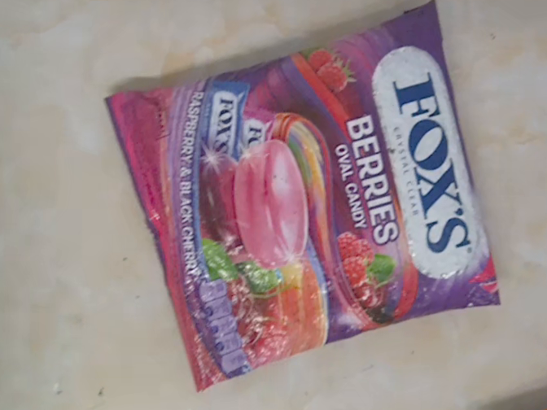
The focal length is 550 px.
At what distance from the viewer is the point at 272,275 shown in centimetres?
25.3

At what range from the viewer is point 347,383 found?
278 millimetres

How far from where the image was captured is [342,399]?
278mm

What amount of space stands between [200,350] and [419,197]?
12.1cm

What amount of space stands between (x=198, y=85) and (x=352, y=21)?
0.273 feet

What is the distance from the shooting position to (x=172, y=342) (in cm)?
27.2

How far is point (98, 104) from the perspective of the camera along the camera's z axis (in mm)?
266

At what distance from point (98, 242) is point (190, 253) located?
5.1cm

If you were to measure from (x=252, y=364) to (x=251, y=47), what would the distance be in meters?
0.14

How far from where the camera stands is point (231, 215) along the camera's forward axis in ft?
0.82

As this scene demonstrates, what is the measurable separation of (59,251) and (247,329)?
0.10 meters

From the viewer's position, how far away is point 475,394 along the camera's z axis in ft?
0.92

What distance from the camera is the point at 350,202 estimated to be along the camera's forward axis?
0.831ft

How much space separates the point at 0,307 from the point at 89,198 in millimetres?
65

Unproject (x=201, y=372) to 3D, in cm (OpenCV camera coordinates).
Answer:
(-3.5, 7.4, 25.5)

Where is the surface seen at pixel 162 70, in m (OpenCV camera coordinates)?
(-0.056, -0.061, 0.268)

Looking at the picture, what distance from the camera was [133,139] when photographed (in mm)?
258

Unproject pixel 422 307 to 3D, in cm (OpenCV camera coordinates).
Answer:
(7.1, 4.7, 26.5)
